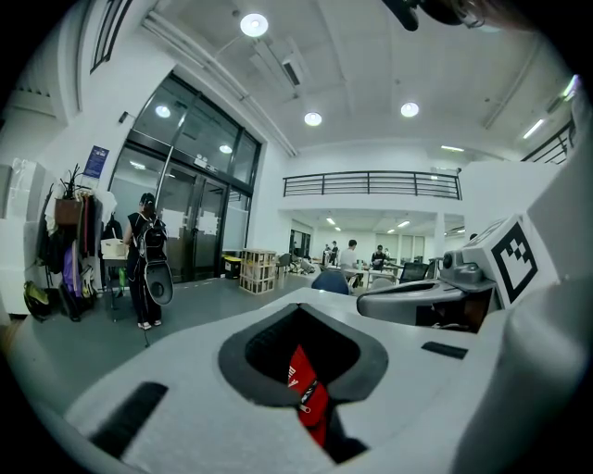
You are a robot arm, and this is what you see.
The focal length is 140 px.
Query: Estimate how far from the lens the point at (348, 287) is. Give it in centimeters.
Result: ~143.8 cm
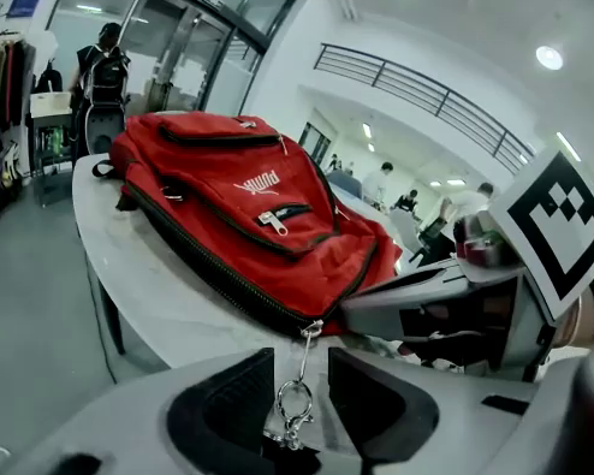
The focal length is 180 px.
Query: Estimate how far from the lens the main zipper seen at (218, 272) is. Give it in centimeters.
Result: ~12.0 cm
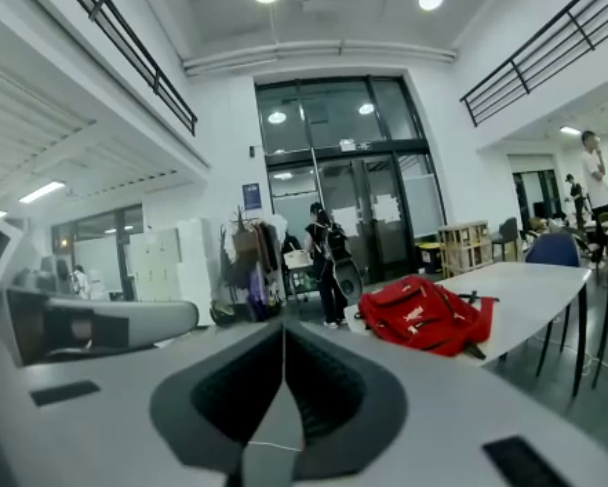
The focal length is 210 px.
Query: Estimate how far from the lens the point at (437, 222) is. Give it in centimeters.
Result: ~402.7 cm
